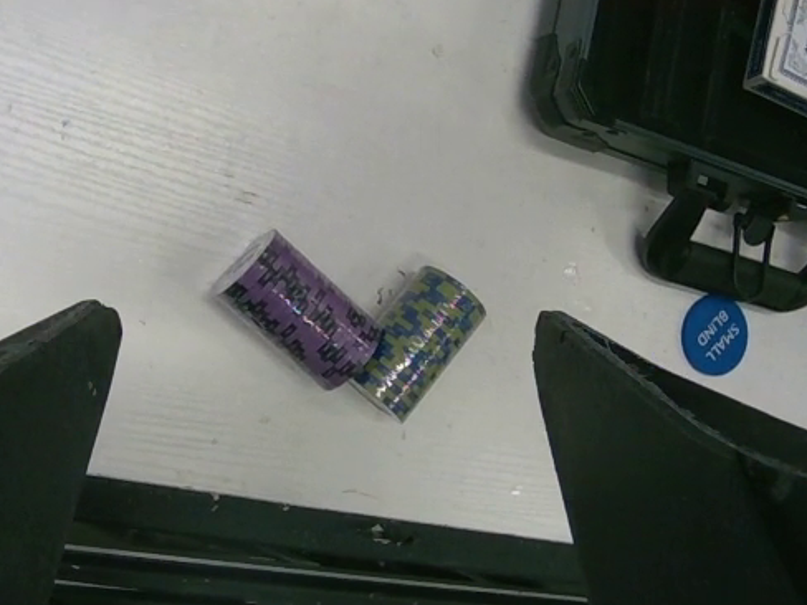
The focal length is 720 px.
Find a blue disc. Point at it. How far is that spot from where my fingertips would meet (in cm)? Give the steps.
Where the fingertips would meet: pixel (321, 323), depth ≈ 14.9 cm
Blue disc: pixel (713, 324), depth ≈ 42.9 cm
Ahead = object depth - fingertip depth = 42.9 - 14.9 = 28.0 cm
Right of the fingertips ≈ 22.7 cm
Down from the fingertips ≈ 3.3 cm
Total distance = sqrt(ahead^2 + right^2 + down^2) = sqrt(28.0^2 + 22.7^2 + 3.3^2) = 36.2 cm
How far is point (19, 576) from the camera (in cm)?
10.8
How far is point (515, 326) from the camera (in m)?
0.39
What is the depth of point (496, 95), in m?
0.39
